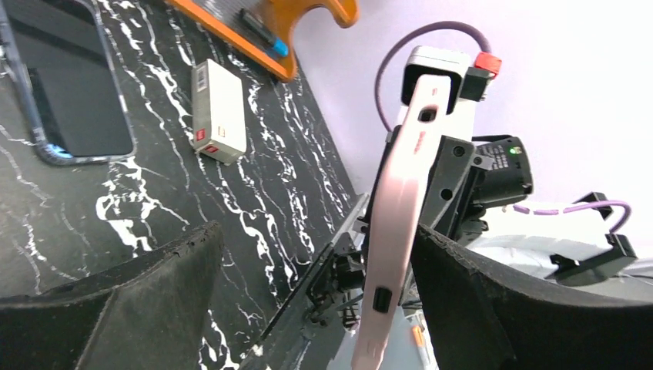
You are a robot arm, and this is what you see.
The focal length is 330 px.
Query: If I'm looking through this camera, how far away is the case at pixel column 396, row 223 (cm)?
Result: Approximately 9.8 cm
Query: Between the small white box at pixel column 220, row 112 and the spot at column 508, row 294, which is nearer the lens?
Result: The spot at column 508, row 294
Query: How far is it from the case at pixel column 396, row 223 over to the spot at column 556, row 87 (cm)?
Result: Approximately 67.8 cm
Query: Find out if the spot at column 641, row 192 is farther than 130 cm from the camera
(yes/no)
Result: No
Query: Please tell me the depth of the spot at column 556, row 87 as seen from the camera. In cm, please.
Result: Approximately 60.1 cm
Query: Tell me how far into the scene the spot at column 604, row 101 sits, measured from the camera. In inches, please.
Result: Approximately 23.0 in
